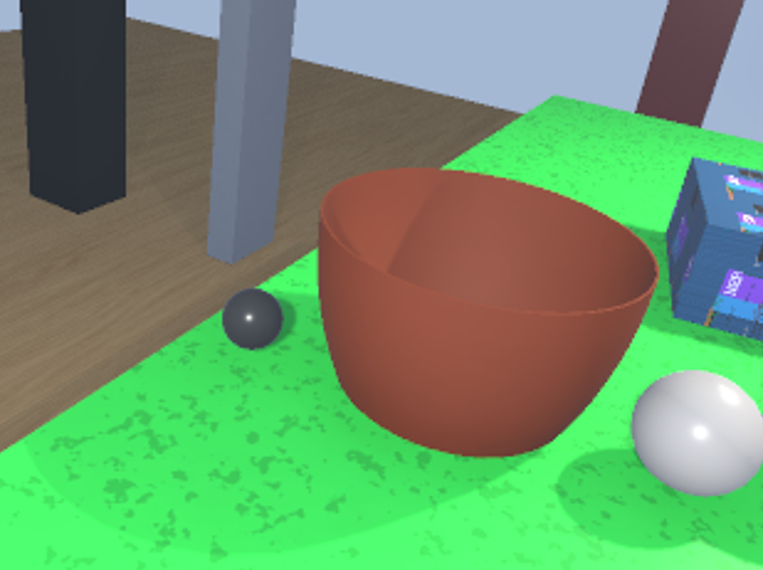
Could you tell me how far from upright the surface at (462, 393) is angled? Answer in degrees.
11 deg
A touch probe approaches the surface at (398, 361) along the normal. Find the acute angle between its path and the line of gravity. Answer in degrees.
80 deg
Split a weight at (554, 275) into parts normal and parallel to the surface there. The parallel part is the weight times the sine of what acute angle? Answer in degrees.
79 deg
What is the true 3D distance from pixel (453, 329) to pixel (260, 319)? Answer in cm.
14.6 centimetres
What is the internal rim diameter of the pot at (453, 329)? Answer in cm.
19.3 centimetres
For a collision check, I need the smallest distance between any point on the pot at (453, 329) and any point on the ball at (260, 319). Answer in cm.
2.7 centimetres
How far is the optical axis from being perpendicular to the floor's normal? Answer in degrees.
28 deg
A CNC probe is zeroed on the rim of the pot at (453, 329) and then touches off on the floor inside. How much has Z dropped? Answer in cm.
10.5 centimetres
